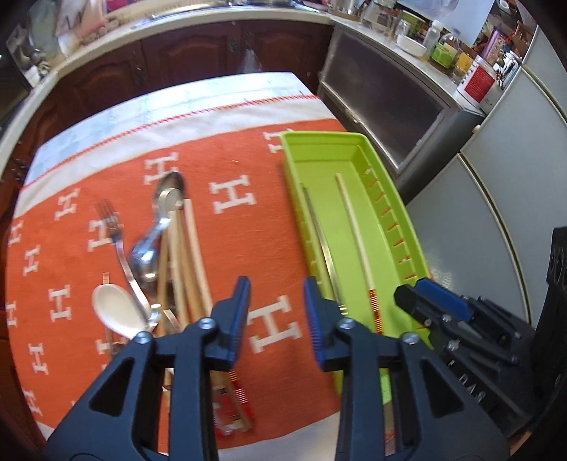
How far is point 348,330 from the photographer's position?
0.072 meters

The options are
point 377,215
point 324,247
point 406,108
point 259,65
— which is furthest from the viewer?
point 259,65

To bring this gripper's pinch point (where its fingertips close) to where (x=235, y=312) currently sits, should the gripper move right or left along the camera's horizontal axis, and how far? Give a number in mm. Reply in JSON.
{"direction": "left", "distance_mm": 18}

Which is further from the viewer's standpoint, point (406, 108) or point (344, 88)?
point (344, 88)

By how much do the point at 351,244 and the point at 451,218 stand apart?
497 millimetres

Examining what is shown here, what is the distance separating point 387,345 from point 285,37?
96.6cm

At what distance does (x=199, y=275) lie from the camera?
0.198 meters

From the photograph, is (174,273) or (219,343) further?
(174,273)

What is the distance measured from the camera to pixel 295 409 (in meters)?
0.151

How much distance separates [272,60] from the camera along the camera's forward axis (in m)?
0.711

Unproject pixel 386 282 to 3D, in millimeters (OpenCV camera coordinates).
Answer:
(122, 66, 218)

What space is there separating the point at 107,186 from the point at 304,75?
942 mm

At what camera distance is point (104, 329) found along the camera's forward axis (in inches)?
6.15

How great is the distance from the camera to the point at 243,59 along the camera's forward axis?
0.662m

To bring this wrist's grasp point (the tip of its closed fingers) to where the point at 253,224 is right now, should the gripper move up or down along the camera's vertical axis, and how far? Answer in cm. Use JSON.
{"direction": "up", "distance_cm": 3.3}

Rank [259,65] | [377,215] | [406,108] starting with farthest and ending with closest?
[259,65] > [406,108] > [377,215]

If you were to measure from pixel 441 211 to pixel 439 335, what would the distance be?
0.588 m

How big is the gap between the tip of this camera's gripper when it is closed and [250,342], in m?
0.093

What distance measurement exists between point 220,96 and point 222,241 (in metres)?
0.283

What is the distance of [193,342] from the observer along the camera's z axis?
0.065 meters

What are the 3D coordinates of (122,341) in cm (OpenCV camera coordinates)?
(-15.9, 12.1, 15.6)

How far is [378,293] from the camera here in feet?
0.693

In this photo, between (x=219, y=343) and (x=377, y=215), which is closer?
(x=219, y=343)

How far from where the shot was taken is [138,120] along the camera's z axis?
0.300 m

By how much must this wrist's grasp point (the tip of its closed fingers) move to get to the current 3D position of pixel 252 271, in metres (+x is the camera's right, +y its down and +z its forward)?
(-0.025, 0.013, 0.080)

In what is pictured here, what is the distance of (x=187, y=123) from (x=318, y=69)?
835 mm

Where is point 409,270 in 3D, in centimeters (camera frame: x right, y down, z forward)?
(14.4, 5.2, 20.4)
